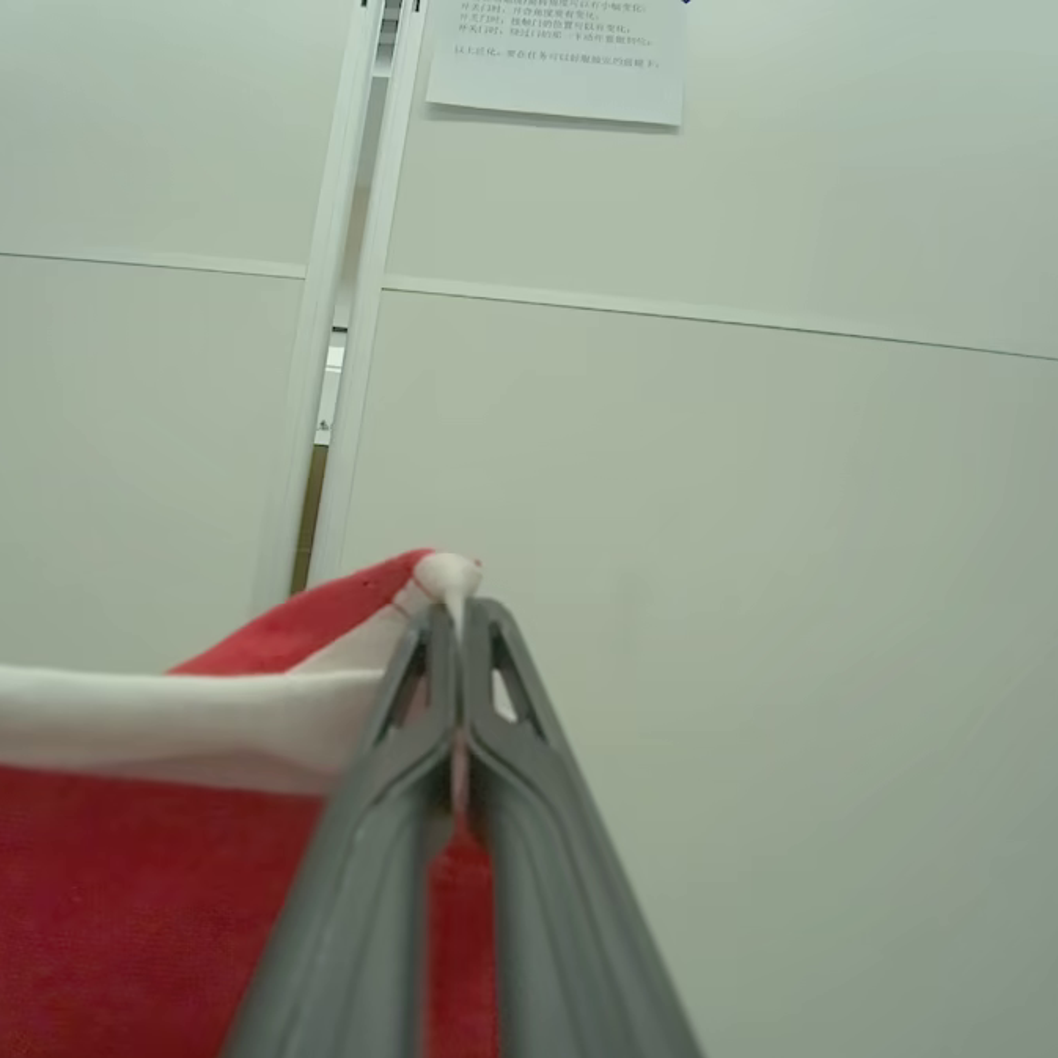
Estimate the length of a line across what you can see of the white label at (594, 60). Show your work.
True size ≈ 32.2 cm
Edge pixels: (435, 57), (683, 63)
Apparent size = sqrt((683 - 435)^2 + (63 - 57)^2) = 248 px
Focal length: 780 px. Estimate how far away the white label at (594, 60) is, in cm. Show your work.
Depth = focal length * true size / apparent size = 780 * 32.2 / 248 = 101.3 cm
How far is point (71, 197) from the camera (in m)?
0.918
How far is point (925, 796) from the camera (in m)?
0.762
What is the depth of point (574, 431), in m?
0.876
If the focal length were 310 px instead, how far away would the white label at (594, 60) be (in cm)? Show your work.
Depth = focal length * true size / apparent size = 310 * 32.2 / 248 = 40.2 cm
